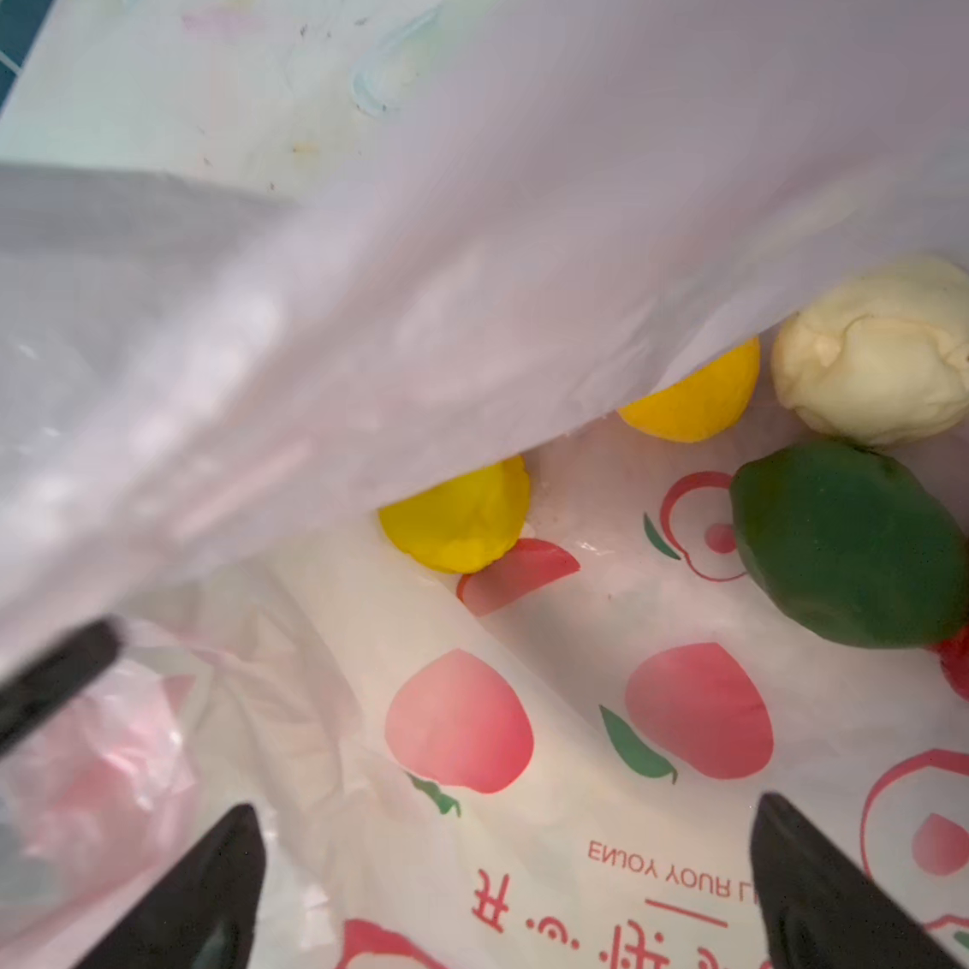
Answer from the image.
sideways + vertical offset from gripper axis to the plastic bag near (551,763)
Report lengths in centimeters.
Right by 2.7 cm / down by 13.3 cm.
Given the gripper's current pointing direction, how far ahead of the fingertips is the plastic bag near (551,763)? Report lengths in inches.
About 4.8 in.
